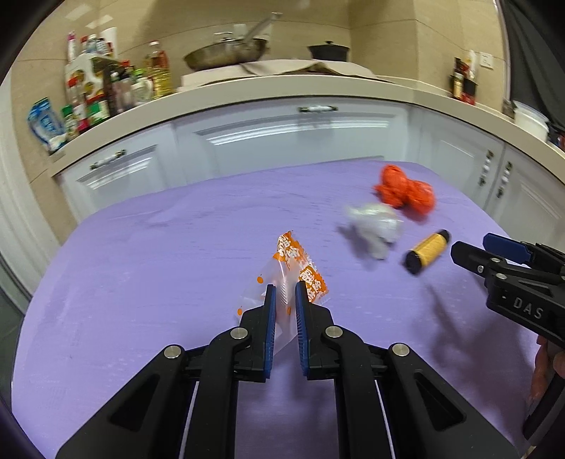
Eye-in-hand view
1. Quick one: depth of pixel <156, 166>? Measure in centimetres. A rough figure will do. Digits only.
48
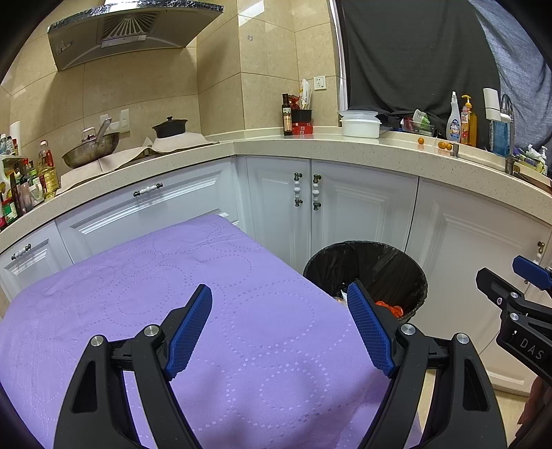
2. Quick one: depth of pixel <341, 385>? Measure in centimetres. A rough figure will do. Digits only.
16
